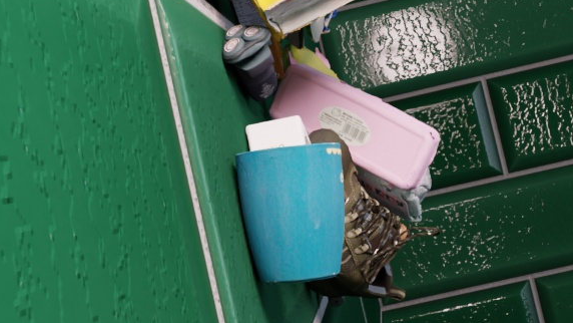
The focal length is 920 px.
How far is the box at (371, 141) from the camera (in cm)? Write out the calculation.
Edge pixels: (274, 95), (430, 179)
True size across the view ≈ 20.0 cm
Size in the image = sqrt((430 - 274)^2 + (179 - 95)^2) = 177 px
Distance = focal length * true size / size in the image = 920 * 20.0 / 177 = 104.0 cm
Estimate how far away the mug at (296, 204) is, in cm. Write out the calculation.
Edge pixels: (289, 146), (289, 282)
True size across the view ≈ 11.0 cm
Size in the image = 282 - 146 = 136 px
Distance = focal length * true size / size in the image = 920 * 11.0 / 136 = 74.4 cm
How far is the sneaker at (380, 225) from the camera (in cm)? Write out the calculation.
Edge pixels: (329, 129), (329, 298)
True size across the view ≈ 18.2 cm
Size in the image = 298 - 129 = 169 px
Distance = focal length * true size / size in the image = 920 * 18.2 / 169 = 99.1 cm
